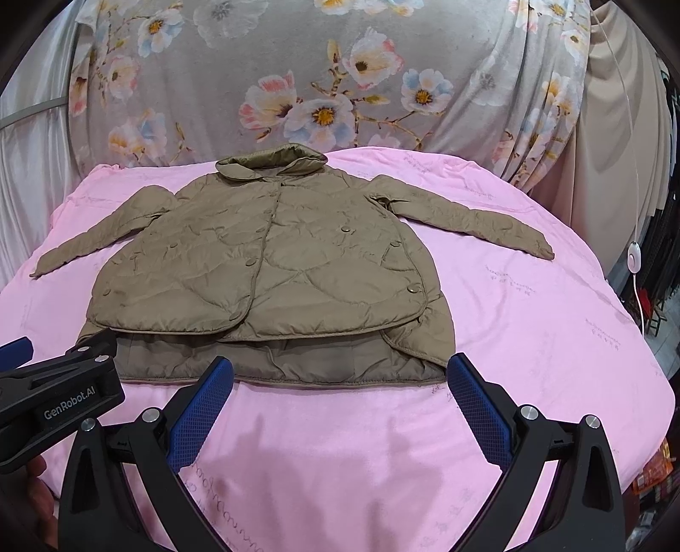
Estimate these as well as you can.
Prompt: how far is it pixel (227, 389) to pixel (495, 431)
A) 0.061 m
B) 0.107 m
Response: B

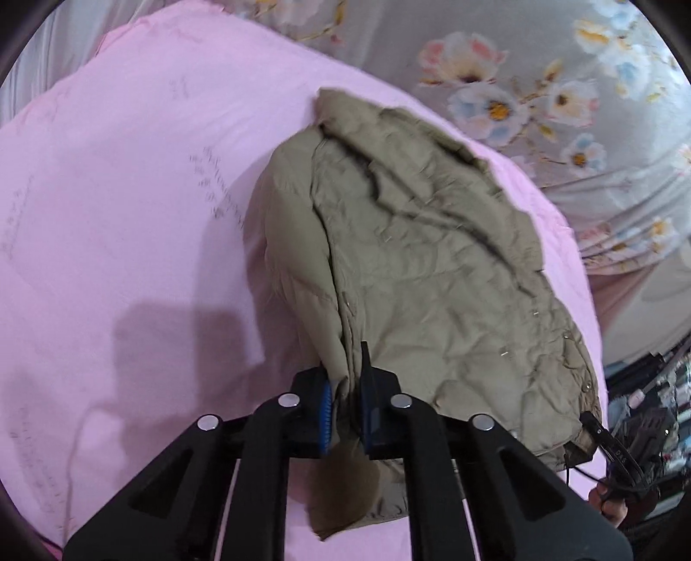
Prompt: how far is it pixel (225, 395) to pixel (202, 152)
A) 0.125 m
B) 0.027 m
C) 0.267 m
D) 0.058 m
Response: C

